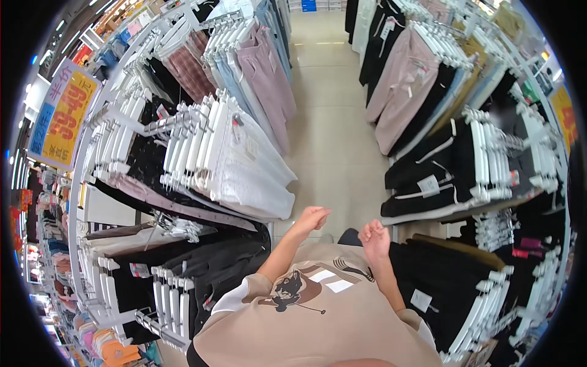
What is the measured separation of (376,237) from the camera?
1.591 feet

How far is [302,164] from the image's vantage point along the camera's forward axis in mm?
1679

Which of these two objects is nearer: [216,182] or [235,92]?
[216,182]

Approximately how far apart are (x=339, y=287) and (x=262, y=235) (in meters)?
1.131

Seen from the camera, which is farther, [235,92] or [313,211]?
[235,92]

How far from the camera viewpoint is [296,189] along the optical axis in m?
1.590

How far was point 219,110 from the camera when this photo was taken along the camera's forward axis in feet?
1.539

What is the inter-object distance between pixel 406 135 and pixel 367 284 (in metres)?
1.159

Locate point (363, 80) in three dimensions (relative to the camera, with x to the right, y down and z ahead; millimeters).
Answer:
(651, -978, 1497)

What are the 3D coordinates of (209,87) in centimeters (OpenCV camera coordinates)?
(-48.5, -55.1, 89.0)

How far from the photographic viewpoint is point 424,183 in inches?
25.52

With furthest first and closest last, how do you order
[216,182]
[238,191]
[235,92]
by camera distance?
[235,92] > [238,191] > [216,182]

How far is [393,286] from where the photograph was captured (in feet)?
1.319

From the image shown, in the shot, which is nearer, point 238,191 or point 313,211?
point 313,211

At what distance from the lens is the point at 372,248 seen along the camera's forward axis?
1.548 ft

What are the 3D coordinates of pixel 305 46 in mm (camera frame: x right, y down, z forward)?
(146, -1785, 1947)

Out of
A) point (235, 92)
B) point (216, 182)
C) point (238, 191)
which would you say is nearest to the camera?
point (216, 182)

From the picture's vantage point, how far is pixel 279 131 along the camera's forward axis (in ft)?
4.034

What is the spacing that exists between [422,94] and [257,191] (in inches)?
34.85

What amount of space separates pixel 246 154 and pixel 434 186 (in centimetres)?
70.4

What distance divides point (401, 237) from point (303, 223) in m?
1.250

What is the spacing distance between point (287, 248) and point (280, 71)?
3.486 ft

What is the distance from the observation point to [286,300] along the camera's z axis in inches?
10.43
